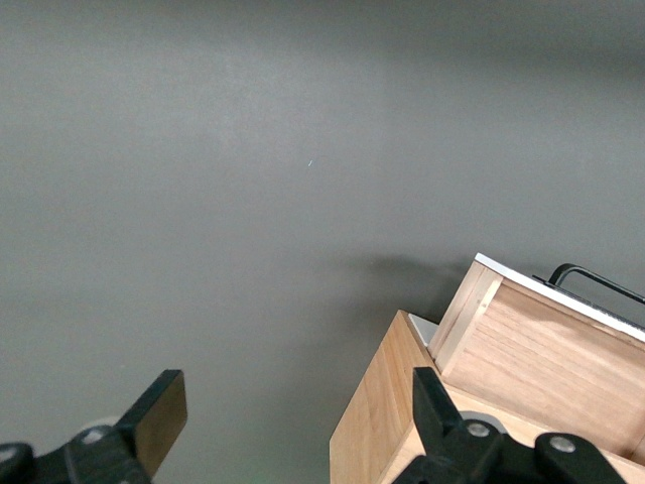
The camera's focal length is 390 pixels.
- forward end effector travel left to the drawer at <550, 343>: 30.2 centimetres
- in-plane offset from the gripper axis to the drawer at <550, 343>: 28.4 centimetres to the right, then 8.2 centimetres down
